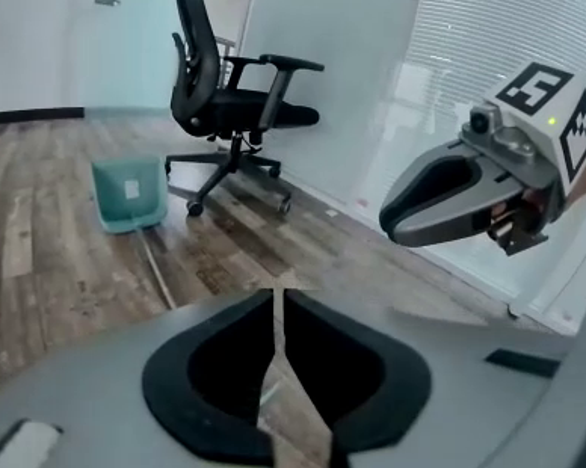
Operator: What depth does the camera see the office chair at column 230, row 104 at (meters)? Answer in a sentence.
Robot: In this image, the depth of the office chair at column 230, row 104 is roughly 0.692 meters.
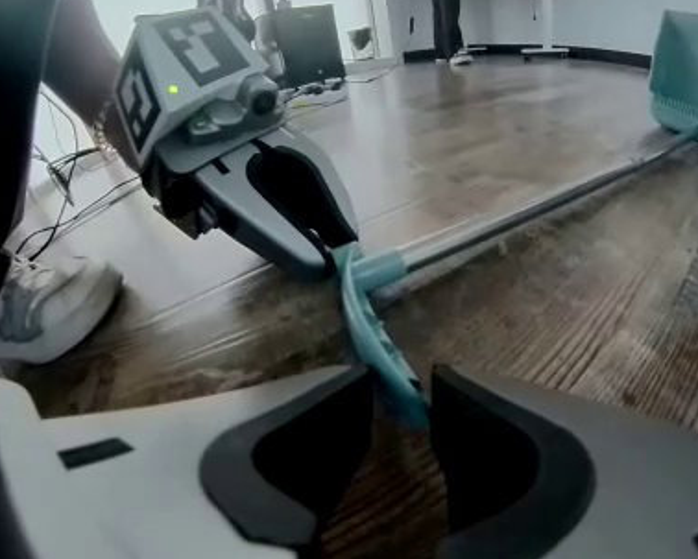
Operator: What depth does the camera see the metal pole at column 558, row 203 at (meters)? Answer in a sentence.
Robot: In this image, the depth of the metal pole at column 558, row 203 is roughly 0.187 meters.
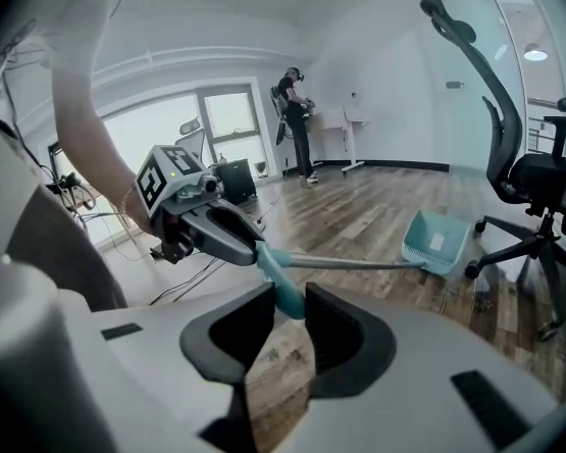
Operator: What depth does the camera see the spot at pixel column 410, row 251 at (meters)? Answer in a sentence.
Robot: In this image, the depth of the spot at pixel column 410, row 251 is roughly 0.530 meters.
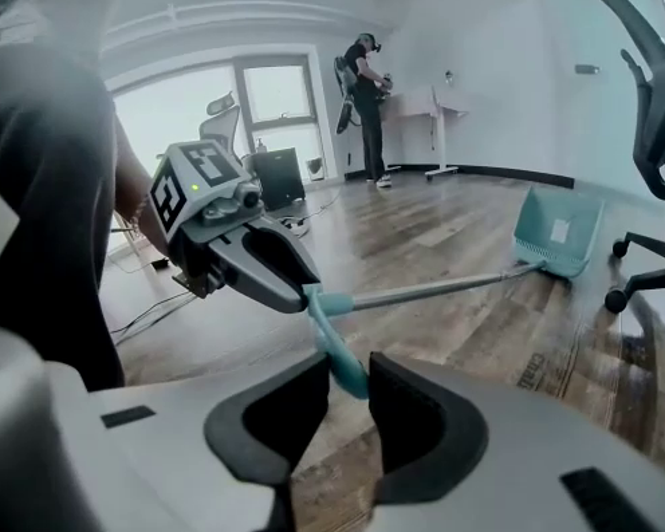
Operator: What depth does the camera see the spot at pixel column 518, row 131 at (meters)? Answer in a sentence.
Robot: In this image, the depth of the spot at pixel column 518, row 131 is roughly 1.199 meters.
